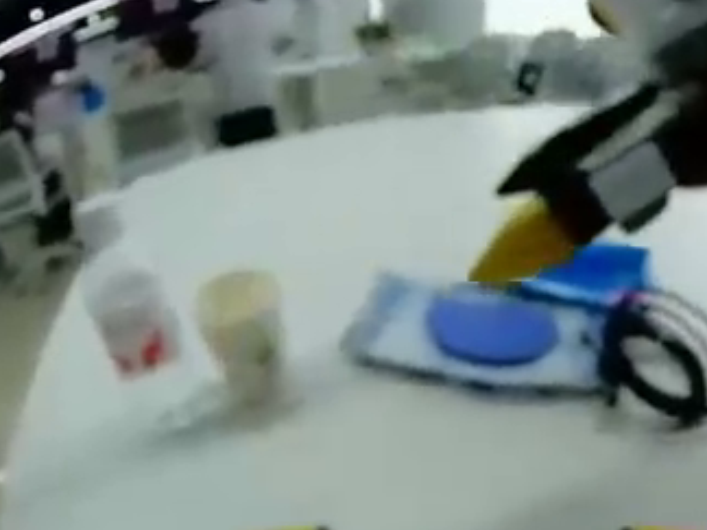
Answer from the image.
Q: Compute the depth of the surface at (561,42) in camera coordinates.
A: 91.6 in
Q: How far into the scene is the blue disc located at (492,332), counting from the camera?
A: 13.9 in
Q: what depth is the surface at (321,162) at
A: 34.5 in
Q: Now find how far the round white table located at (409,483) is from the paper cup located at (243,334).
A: 5.6 in
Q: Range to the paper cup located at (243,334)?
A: 11.9 in
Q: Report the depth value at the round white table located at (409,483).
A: 10.2 in
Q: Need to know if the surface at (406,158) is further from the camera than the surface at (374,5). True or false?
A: False
